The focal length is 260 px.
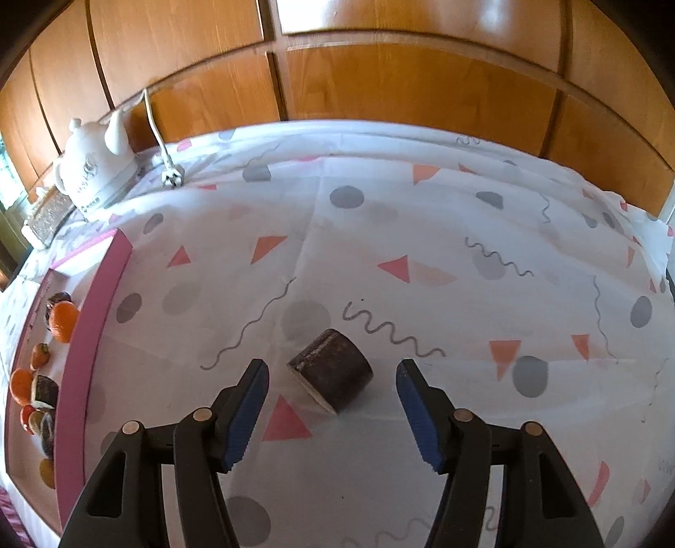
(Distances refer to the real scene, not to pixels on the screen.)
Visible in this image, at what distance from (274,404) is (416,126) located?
348 millimetres

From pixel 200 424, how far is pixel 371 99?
36.9 centimetres

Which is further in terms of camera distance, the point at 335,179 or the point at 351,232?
the point at 335,179

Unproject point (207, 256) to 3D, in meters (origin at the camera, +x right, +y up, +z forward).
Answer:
(-0.105, 0.032, 0.200)

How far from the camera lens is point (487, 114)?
0.234 metres

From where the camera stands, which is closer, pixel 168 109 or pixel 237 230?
pixel 237 230

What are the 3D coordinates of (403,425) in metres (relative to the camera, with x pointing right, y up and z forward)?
(0.038, -0.069, 0.120)

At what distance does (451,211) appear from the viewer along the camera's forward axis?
0.205 meters

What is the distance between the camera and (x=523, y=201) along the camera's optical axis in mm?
191

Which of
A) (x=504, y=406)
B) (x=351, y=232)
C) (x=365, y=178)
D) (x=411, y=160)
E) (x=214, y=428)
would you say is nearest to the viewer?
(x=214, y=428)

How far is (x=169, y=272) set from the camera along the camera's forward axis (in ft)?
0.635

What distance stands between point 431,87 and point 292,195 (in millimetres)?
234

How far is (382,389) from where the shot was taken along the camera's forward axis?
0.133 meters

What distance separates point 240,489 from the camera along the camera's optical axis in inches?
4.02

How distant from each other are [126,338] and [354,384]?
17.9 centimetres

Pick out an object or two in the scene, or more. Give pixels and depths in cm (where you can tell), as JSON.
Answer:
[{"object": "stray dark cut chunk", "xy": [330, 369], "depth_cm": 11.3}, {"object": "patterned tablecloth", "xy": [421, 236], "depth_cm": 19.5}, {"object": "white kettle", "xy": [94, 168]}, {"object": "pink-rimmed tray", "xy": [91, 337]}]

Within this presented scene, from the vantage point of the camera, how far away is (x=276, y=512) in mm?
95

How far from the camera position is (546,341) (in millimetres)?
134
